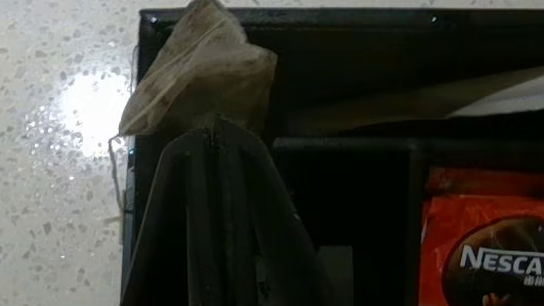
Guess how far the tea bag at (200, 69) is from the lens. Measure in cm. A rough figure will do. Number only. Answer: 17
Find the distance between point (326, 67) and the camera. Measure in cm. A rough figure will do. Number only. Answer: 23
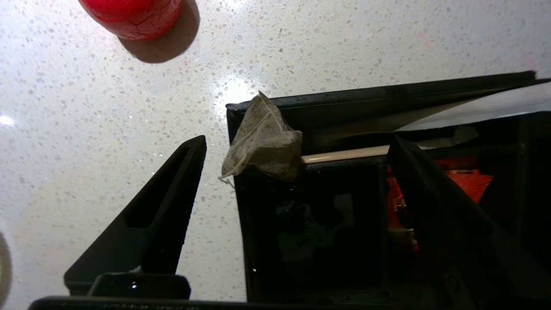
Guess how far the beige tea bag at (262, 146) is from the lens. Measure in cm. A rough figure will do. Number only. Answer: 13
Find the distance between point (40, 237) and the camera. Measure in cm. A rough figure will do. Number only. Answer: 24
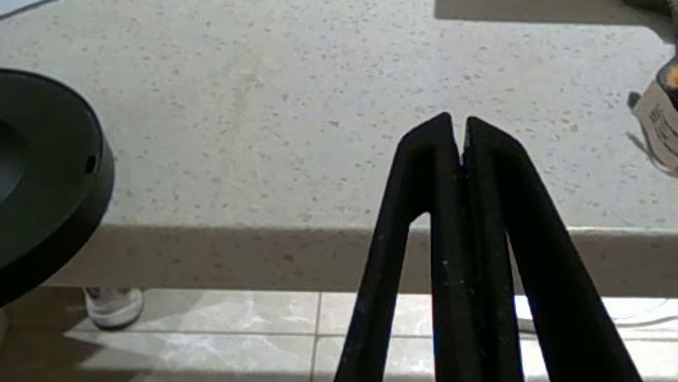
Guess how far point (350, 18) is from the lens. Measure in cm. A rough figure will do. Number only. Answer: 46
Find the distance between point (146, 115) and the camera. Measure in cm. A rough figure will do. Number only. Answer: 40
